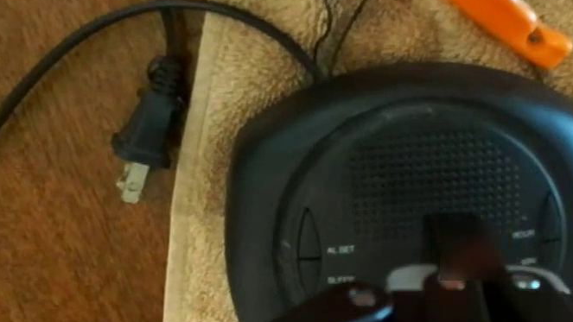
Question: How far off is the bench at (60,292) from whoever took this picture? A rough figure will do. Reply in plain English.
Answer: From the viewpoint of this photo, the bench at (60,292) is 10 in away.

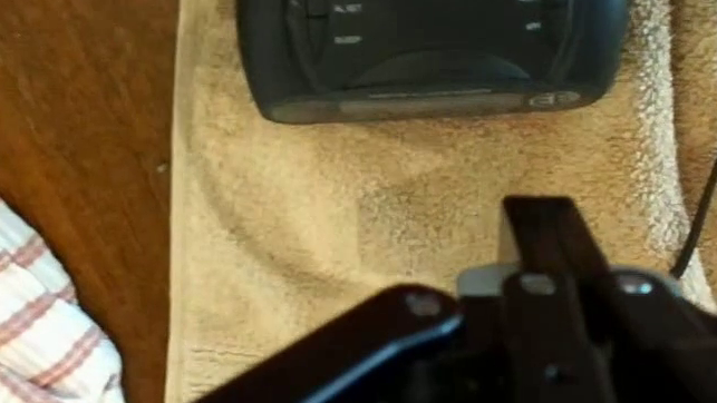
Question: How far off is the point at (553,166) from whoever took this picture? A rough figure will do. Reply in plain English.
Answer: From the viewpoint of this photo, the point at (553,166) is 14 in away.

